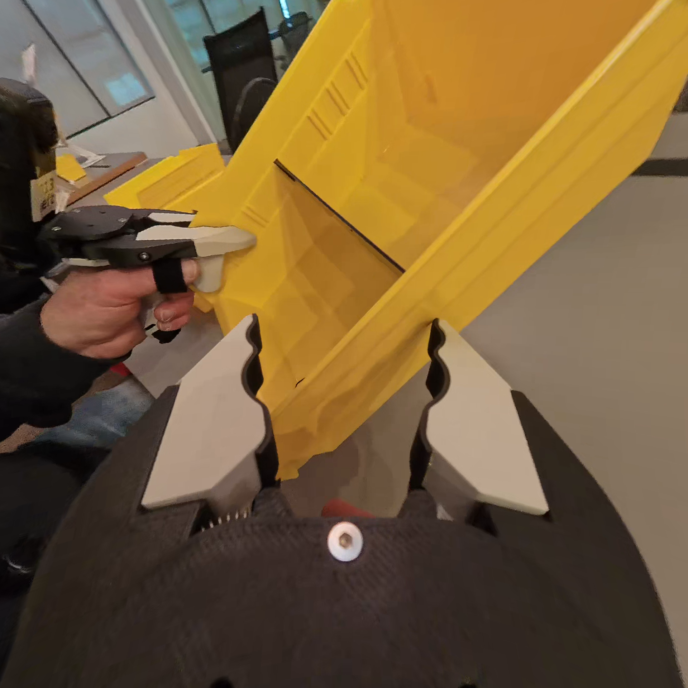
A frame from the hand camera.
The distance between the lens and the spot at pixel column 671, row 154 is 0.379 metres.
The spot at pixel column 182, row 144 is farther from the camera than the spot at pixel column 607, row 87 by 4.466 metres.
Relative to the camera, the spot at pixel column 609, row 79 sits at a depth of 0.094 metres.
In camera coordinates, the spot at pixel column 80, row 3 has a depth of 3.386 metres.
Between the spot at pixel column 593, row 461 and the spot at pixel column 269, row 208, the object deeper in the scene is the spot at pixel column 269, row 208.
